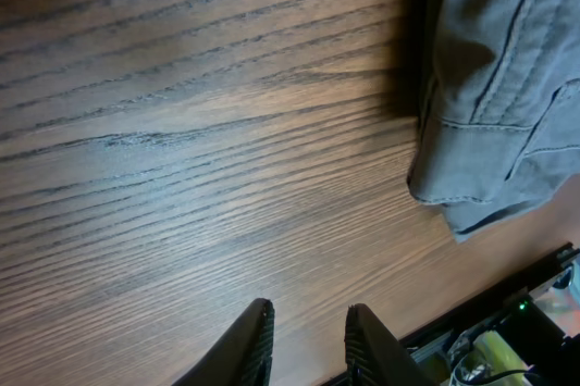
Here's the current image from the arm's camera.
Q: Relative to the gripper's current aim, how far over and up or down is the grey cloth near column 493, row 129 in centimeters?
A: Approximately 7.4 cm right and 3.2 cm up.
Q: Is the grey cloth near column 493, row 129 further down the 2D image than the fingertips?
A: No.
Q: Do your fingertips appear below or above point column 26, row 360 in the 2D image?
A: In the 2D image, the fingertips are above point column 26, row 360.
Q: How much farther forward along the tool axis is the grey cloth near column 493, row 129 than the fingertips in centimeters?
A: The grey cloth near column 493, row 129 is 6.9 cm ahead.
